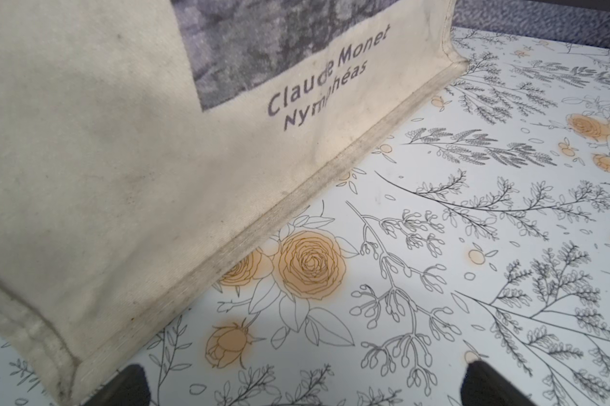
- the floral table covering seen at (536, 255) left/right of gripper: right
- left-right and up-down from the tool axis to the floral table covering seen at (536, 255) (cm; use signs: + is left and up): -13.7, -2.9
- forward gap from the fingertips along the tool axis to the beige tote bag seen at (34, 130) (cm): 2.5
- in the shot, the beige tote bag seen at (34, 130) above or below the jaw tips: above
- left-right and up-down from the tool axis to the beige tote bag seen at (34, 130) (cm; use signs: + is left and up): 7.4, 6.2
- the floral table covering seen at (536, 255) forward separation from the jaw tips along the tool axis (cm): 9.2
